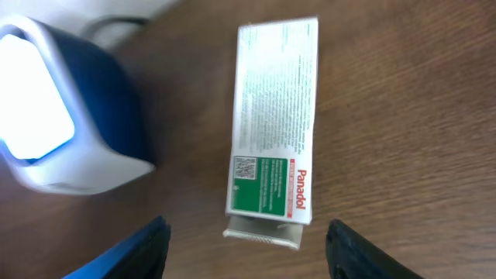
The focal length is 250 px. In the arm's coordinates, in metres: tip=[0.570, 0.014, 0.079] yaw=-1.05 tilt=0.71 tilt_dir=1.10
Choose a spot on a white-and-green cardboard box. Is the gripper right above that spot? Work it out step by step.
White-and-green cardboard box: pixel (269, 184)
Spot straight below the gripper: (297, 208)
Error right in the image ≈ -0.020 m
Error up in the image ≈ 0.015 m
Image right, in the arm's axes = (cos(yaw), sin(yaw)) = (cos(-1.05), sin(-1.05)) = (0.498, -0.867)
Image up, in the arm's axes = (-sin(yaw), cos(yaw)) = (0.867, 0.498)
Move = error right × image right + error up × image up = -0.020 × (0.498, -0.867) + 0.015 × (0.867, 0.498) = (0.003, 0.025) m
Goal = tip + move = (0.570, 0.014) + (0.003, 0.025) = (0.573, 0.039) m
Length of the move = √(0.003² + 0.025²) = 0.025 m
Lined up (within 0.02 m)? 0.025 ≥ 0.02, so no
